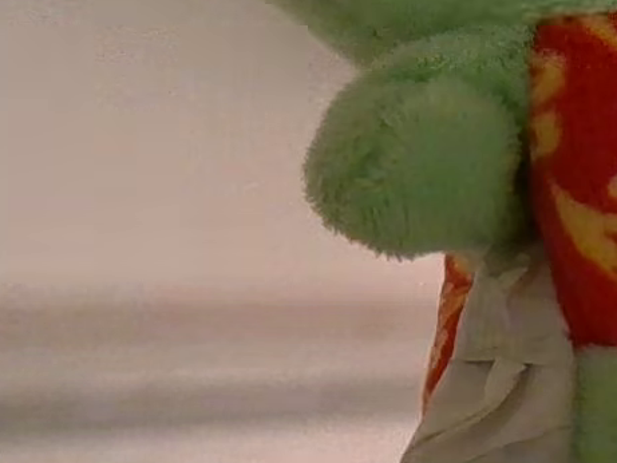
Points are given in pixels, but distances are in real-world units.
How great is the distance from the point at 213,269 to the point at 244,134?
3.7 centimetres

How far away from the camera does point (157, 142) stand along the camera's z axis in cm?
24.3

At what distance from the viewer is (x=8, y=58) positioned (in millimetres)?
239

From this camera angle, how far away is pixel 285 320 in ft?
0.816

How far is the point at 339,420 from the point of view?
0.831 ft

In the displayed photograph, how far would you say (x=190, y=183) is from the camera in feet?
0.803

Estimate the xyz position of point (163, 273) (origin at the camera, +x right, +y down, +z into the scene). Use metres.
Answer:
(-0.036, 0.011, 0.244)

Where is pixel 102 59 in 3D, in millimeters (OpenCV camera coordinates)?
(-50, -44, 242)

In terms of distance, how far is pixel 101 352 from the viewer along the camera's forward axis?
24.4 cm

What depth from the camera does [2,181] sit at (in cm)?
23.9

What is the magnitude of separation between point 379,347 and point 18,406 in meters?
0.093

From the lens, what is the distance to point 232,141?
0.806 feet

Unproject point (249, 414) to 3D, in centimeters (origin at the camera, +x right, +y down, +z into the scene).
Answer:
(-1.5, 5.1, 25.0)

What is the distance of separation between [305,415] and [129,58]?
107mm

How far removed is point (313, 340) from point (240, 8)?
0.092 meters

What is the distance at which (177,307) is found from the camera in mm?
245
